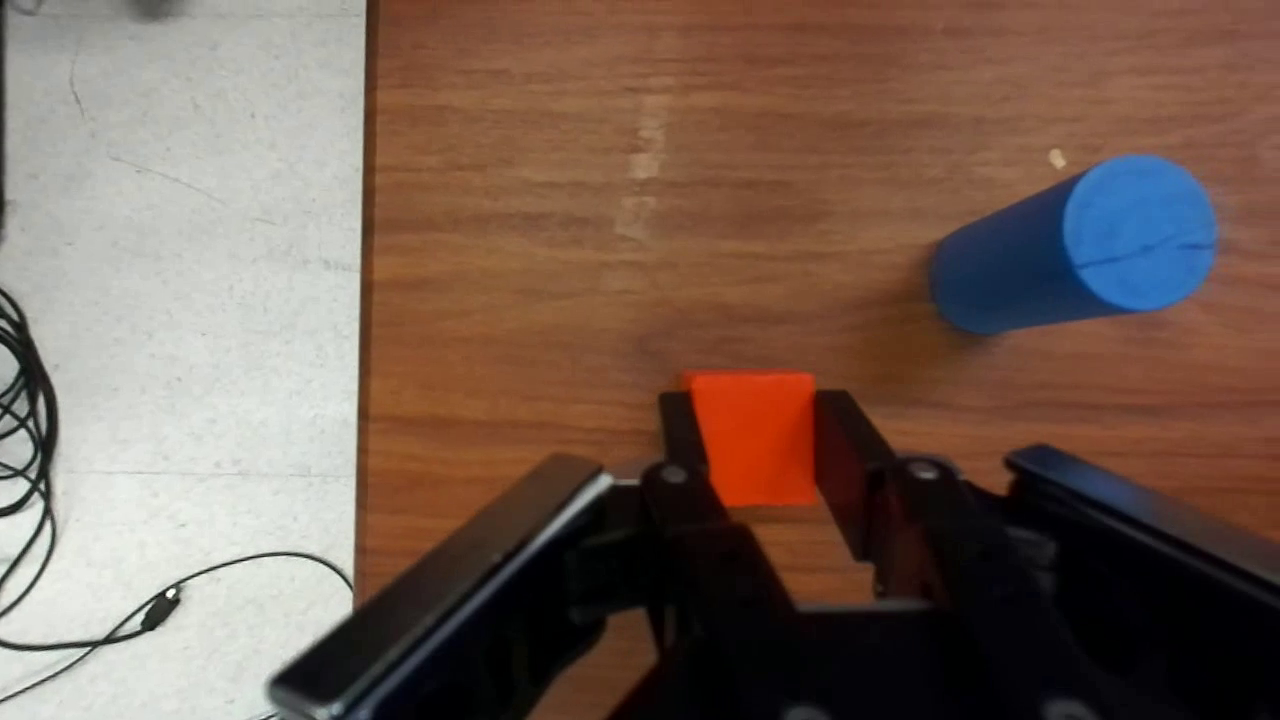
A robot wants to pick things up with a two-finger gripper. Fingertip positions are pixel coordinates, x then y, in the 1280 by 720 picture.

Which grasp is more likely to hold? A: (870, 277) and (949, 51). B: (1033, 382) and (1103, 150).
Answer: B

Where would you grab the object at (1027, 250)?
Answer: [[1015, 151], [1087, 368]]

